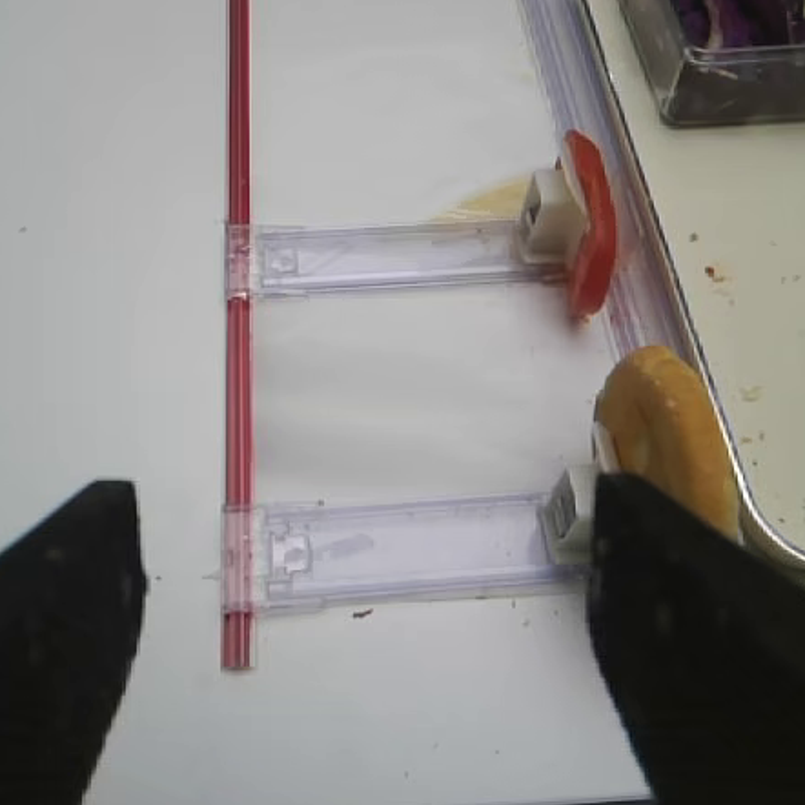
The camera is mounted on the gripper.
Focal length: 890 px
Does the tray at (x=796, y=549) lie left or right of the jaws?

right

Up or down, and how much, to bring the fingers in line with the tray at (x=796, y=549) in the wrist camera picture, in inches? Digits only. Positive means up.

-4.4

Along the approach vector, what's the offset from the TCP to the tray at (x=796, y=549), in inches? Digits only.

6.2

